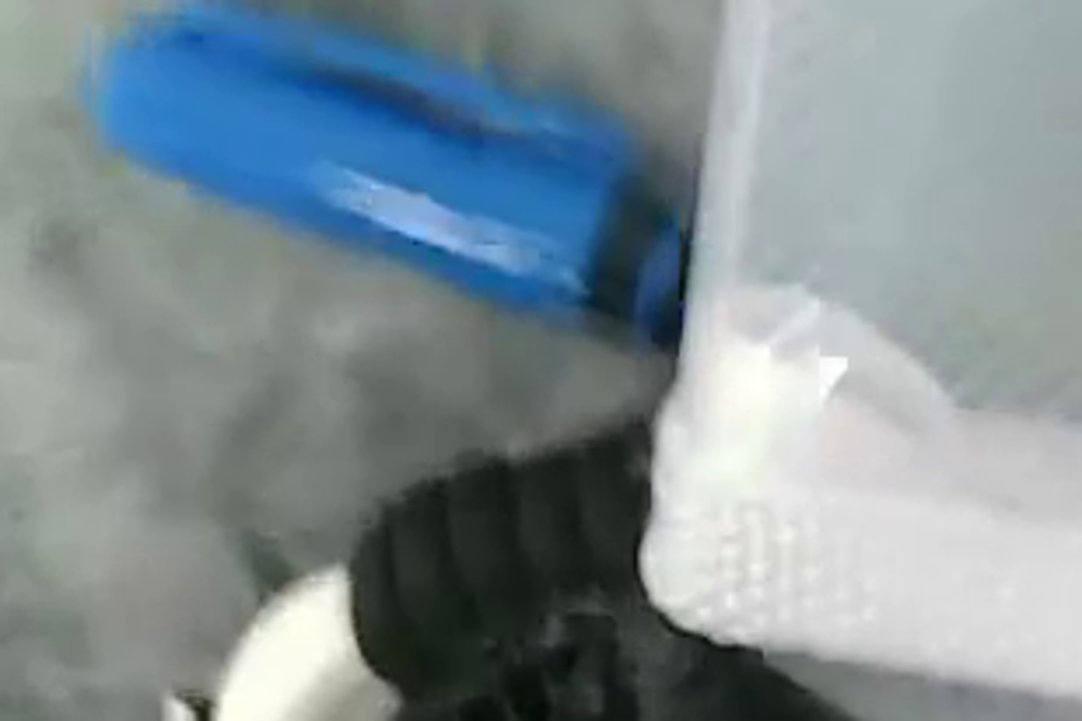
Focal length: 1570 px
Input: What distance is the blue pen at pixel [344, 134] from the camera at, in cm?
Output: 12.2 cm
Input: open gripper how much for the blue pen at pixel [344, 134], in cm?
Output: 1.6 cm
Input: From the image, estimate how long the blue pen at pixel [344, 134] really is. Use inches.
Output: 1.9 in
